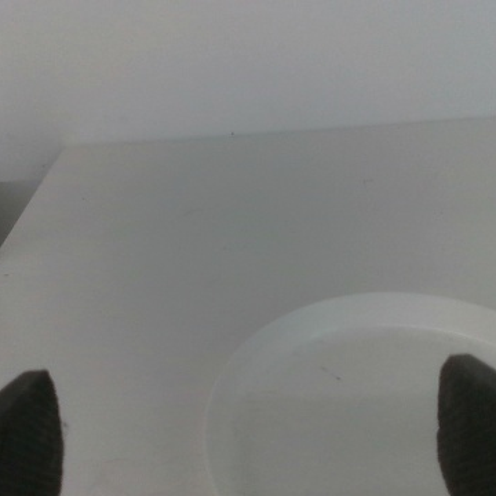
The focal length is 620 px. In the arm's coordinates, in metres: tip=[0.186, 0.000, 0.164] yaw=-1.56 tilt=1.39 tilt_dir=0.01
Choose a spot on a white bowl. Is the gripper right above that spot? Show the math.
White bowl: pixel (415, 386)
Spot straight below the gripper: below the image
Gap right in the image ≈ 0.084 m
Gap up in the image ≈ 0.146 m
Image right, in the arm's axes = (cos(yaw), sin(yaw)) = (cos(-1.56), sin(-1.56)) = (0.011, -1.000)
Image up, in the arm's axes = (-sin(yaw), cos(yaw)) = (1.000, 0.011)
Move = gap right × image right + gap up × image up = 0.084 × (0.011, -1.000) + 0.146 × (1.000, 0.011) = (0.147, -0.082) m
Target = tip + move = (0.186, 0.000) + (0.147, -0.082) = (0.333, -0.082) m
Distance to move = √(0.147² + (-0.082)²) = 0.168 m
Lined up (within 0.02 m)? 0.168 ≥ 0.02, so no
